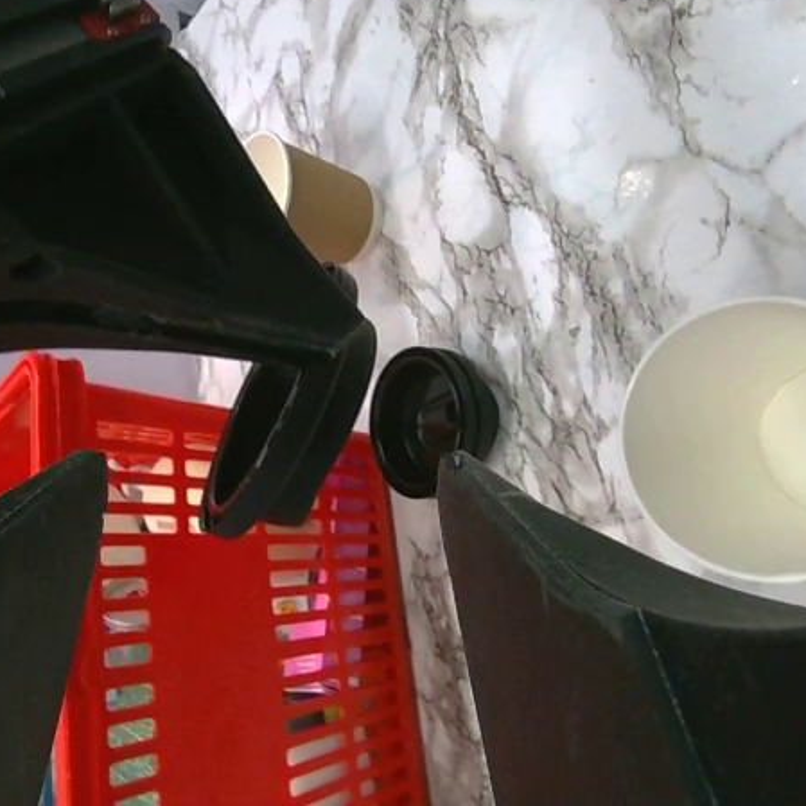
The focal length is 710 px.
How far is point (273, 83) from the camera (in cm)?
64.0
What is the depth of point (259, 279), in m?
0.17
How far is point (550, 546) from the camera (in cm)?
9.4
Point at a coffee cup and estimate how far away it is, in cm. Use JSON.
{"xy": [745, 433], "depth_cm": 29.9}
